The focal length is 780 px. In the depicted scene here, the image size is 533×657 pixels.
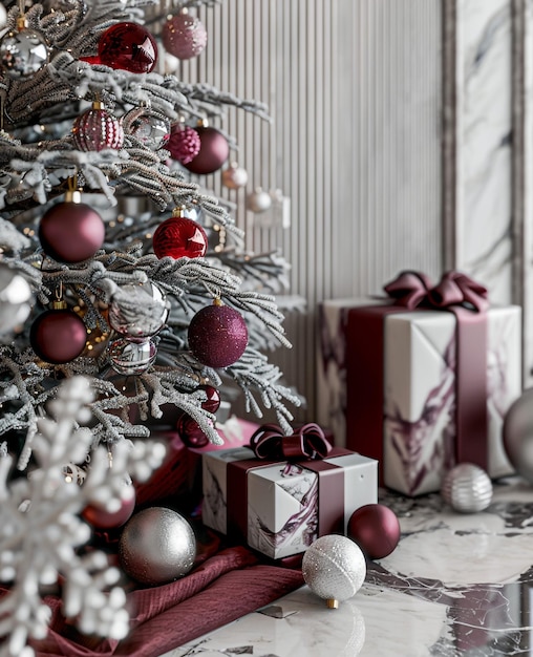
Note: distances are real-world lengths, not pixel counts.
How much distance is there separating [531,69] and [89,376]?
159 centimetres

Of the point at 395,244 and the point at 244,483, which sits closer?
the point at 244,483

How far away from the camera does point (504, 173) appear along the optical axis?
2.08 metres

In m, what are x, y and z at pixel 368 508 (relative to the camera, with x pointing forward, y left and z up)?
(1.15, -0.15, -0.26)

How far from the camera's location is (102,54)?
94 centimetres

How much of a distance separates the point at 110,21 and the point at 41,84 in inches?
4.7

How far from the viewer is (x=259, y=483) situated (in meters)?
1.12

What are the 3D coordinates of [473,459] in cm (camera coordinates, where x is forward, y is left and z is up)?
(152, -40, -25)

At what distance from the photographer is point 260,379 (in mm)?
1104

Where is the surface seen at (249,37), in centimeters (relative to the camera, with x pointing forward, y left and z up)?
(159, 4, 59)

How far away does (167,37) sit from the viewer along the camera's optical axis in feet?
4.00

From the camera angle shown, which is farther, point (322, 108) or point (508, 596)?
point (322, 108)

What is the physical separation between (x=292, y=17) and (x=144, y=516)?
3.65ft

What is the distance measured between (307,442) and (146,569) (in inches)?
13.0

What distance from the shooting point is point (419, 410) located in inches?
56.6

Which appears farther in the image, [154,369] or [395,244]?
[395,244]

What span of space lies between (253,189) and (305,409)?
0.49m

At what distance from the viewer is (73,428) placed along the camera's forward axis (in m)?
0.96

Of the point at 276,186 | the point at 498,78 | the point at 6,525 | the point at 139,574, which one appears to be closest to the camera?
the point at 6,525

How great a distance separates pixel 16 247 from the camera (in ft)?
2.63

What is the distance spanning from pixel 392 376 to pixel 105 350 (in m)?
0.61

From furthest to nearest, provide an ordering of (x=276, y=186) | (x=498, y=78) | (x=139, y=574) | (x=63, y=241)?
1. (x=498, y=78)
2. (x=276, y=186)
3. (x=139, y=574)
4. (x=63, y=241)

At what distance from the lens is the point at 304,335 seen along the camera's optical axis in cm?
171
